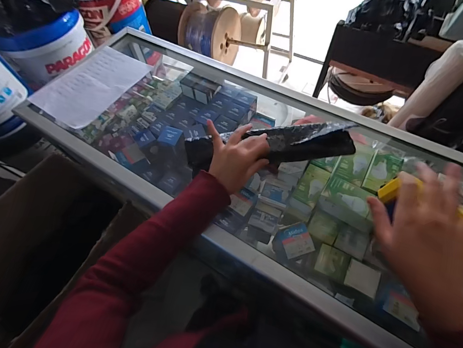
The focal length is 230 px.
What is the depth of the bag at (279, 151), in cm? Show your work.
Opposite edges: (186, 157), (350, 136)
Real size: about 31.0 cm
Size in the image = sqrt((350 - 186)^2 + (157 - 136)^2) = 165 px
Depth = focal length * real size / size in the image = 230 * 31.0 / 165 = 43.2 cm
